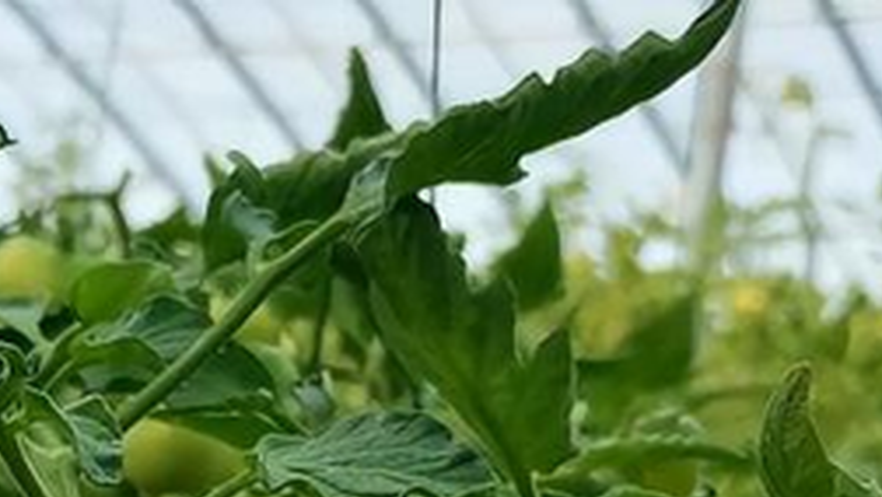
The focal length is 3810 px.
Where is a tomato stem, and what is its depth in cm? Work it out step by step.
Location: (236, 316)
Opposite edges: (120, 421), (351, 208)
Apparent size = √((351 − 120)² + (421 − 208)²) = 314 px
Real size ≈ 7.1 cm
Depth = focal length × real size / apparent size = 3810 × 7.1 / 314 = 86.1 cm
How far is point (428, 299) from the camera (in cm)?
86.5
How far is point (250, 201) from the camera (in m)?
0.96
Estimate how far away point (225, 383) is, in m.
0.92
